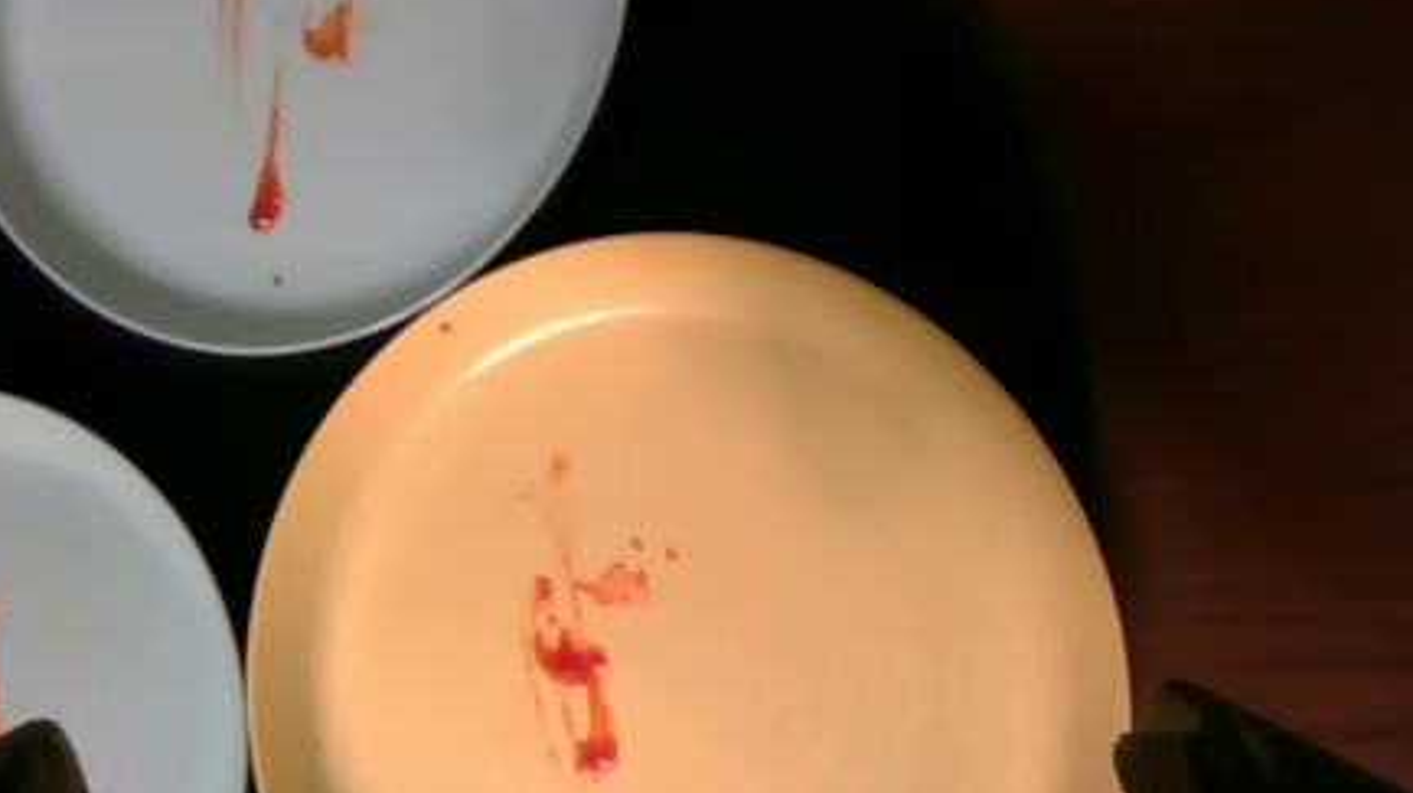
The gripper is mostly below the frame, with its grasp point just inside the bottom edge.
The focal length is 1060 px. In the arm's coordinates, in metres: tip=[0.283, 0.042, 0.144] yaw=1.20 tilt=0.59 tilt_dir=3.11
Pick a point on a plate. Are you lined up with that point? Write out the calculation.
Plate: pixel (693, 696)
Where the gripper would land: (720, 639)
Gap right in the picture ≈ -0.006 m
Gap up in the picture ≈ -0.013 m
Picture right, in the arm's axes = (cos(yaw), sin(yaw)) = (cos(1.20), sin(1.20)) = (0.362, 0.932)
Picture up, in the arm's axes = (-sin(yaw), cos(yaw)) = (-0.932, 0.362)
Move = gap right × picture right + gap up × picture up = -0.006 × (0.362, 0.932) + (-0.013) × (-0.932, 0.362) = (0.010, -0.010) m
Target = tip + move = (0.283, 0.042) + (0.010, -0.010) = (0.293, 0.032) m
Distance to move = √(0.010² + (-0.010)²) = 0.014 m
Lined up (within 0.02 m)? 0.014 < 0.02, so yes
